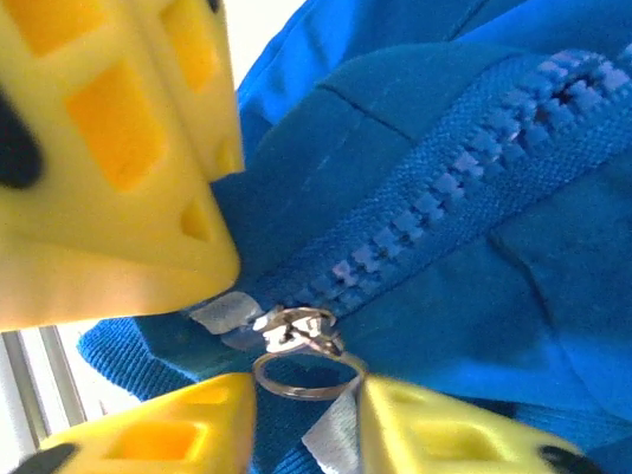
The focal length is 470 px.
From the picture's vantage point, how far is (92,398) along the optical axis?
0.540 ft

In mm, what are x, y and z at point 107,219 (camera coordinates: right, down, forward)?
(-18, -2, 40)

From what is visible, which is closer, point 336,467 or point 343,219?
point 343,219

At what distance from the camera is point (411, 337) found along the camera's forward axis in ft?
0.32

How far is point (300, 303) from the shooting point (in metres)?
0.09

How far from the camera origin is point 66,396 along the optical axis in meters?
0.17

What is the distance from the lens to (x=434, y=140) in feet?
0.28

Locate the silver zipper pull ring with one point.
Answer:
[305, 372]

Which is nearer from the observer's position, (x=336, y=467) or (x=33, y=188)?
(x=33, y=188)

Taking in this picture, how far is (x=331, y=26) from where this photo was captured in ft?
0.46

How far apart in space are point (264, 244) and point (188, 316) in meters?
0.02

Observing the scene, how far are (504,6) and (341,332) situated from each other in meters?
0.11

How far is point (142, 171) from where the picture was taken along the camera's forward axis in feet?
0.15

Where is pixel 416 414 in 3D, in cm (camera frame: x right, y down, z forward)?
(1.6, 2.8, 7.4)

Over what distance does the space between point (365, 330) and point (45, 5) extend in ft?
0.25

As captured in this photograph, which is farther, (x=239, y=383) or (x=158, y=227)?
(x=239, y=383)

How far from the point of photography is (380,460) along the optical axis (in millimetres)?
73

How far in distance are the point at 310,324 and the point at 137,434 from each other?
0.04 m
